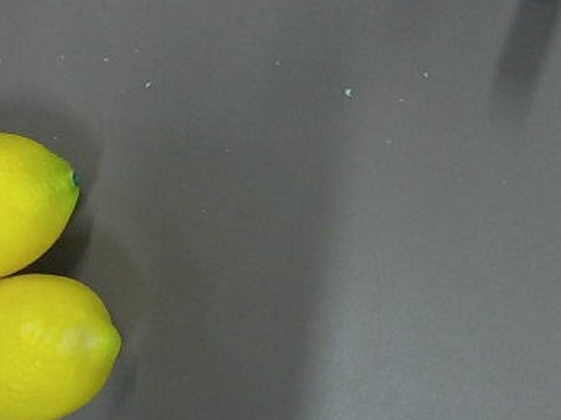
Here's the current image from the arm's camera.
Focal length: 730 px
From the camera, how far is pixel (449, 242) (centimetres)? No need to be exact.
It's roughly 34 centimetres from the lens.
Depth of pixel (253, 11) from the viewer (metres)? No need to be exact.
Depth: 0.35 metres.
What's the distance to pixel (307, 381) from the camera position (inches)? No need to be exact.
About 14 inches from the camera.
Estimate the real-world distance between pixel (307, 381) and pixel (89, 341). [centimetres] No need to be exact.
About 10 centimetres apart.
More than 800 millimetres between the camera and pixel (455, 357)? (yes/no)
No
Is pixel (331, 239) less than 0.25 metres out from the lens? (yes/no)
No
